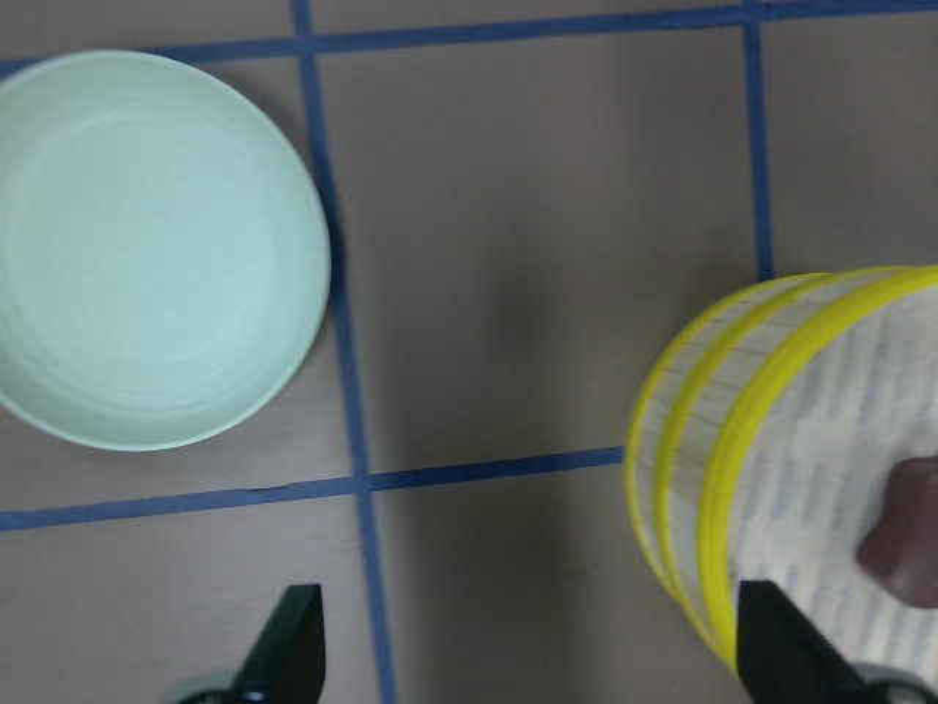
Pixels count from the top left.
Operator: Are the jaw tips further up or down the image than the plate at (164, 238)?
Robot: down
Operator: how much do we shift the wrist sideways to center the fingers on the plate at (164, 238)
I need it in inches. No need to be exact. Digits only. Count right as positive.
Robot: -7
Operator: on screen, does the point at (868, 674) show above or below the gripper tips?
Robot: below
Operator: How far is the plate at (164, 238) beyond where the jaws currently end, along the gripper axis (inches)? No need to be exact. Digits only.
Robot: 9
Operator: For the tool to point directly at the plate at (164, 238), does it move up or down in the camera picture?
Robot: up
